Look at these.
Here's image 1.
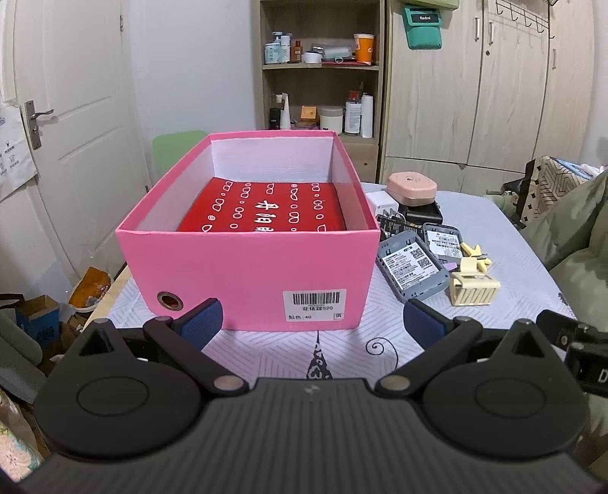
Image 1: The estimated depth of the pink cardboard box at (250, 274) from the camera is 8.2 inches.
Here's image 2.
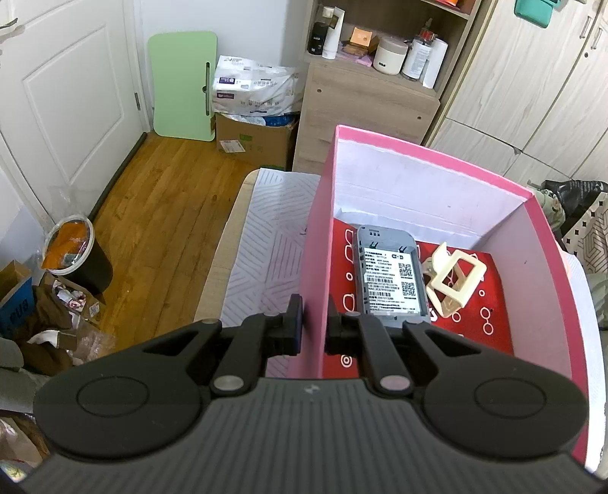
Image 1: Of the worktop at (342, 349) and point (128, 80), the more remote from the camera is point (128, 80).
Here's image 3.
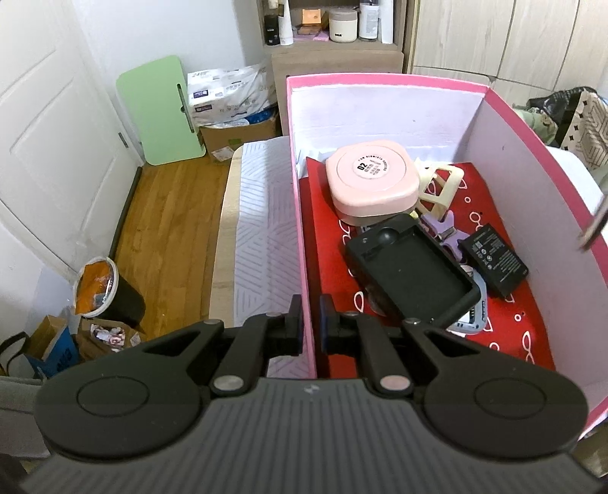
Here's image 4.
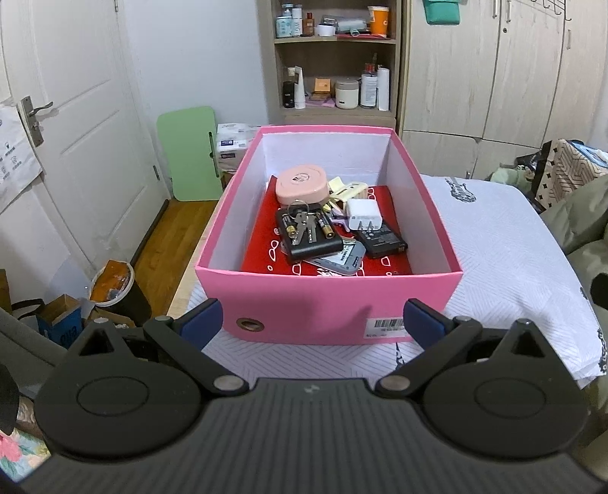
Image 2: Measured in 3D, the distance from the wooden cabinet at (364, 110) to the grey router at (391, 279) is 32.3 inches.
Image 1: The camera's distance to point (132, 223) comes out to 8.8 inches.
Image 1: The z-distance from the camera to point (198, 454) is 1.4 inches.
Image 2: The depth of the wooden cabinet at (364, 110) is 35.0 inches.
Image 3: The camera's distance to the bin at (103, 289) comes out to 28.9 inches.
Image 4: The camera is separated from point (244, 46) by 45.1 inches.
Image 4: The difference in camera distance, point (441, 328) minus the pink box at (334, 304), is -4.7 inches.
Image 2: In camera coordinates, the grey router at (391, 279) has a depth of 8.7 inches.
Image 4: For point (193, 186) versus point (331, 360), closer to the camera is point (331, 360).
